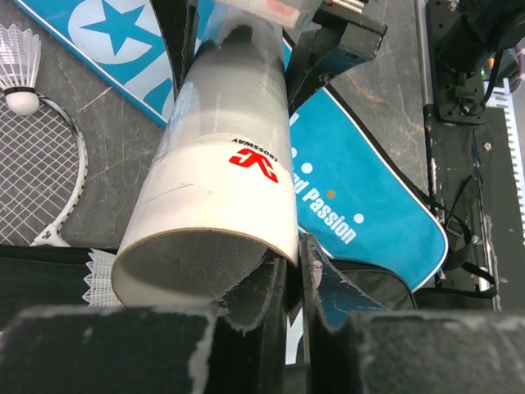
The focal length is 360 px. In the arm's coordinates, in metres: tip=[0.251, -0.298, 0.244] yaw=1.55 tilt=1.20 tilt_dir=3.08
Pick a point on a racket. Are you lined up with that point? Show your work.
Racket: pixel (16, 160)
Spot straight below the gripper: (274, 284)
Gap right in the picture ≈ -0.265 m
Gap up in the picture ≈ 0.121 m
Picture right, in the arm's axes = (cos(yaw), sin(yaw)) = (cos(1.55), sin(1.55)) = (0.021, 1.000)
Picture up, in the arm's axes = (-sin(yaw), cos(yaw)) = (-1.000, 0.021)
Move = gap right × picture right + gap up × picture up = -0.265 × (0.021, 1.000) + 0.121 × (-1.000, 0.021) = (-0.127, -0.262) m
Target = tip + move = (0.251, -0.298) + (-0.127, -0.262) = (0.124, -0.560) m
Distance to move = √((-0.127)² + (-0.262)²) = 0.291 m
Lined up (within 0.02 m)? 0.291 ≥ 0.02, so no
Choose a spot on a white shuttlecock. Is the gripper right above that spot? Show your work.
White shuttlecock: pixel (2, 48)
Spot straight below the gripper: (274, 284)
Gap right in the picture ≈ -0.267 m
Gap up in the picture ≈ 0.216 m
Picture right, in the arm's axes = (cos(yaw), sin(yaw)) = (cos(1.55), sin(1.55)) = (0.021, 1.000)
Picture up, in the arm's axes = (-sin(yaw), cos(yaw)) = (-1.000, 0.021)
Move = gap right × picture right + gap up × picture up = -0.267 × (0.021, 1.000) + 0.216 × (-1.000, 0.021) = (-0.222, -0.262) m
Target = tip + move = (0.251, -0.298) + (-0.222, -0.262) = (0.029, -0.560) m
Distance to move = √((-0.222)² + (-0.262)²) = 0.343 m
Lined up (within 0.02 m)? 0.343 ≥ 0.02, so no
